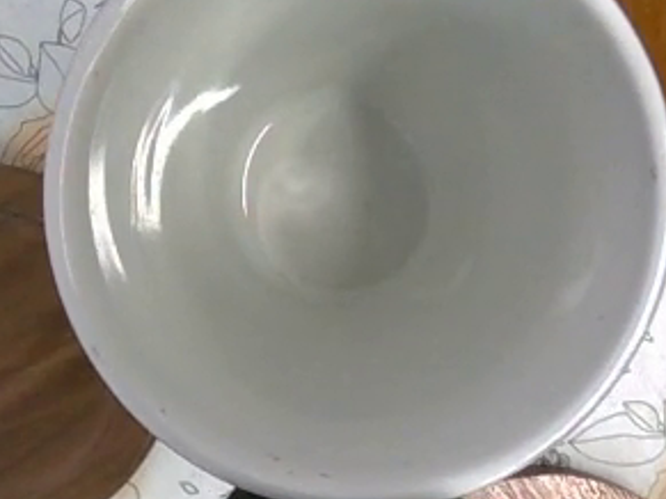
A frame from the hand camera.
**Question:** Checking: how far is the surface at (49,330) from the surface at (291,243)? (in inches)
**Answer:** I get 5 inches.

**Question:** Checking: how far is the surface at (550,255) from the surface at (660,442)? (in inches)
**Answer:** I get 6 inches.

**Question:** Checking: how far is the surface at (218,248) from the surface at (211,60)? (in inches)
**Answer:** I get 1 inch.

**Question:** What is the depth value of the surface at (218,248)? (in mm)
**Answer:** It's 126 millimetres away.

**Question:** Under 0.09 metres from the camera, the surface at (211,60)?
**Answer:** no

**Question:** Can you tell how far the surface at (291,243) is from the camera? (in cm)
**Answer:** Roughly 13 centimetres from the viewpoint.

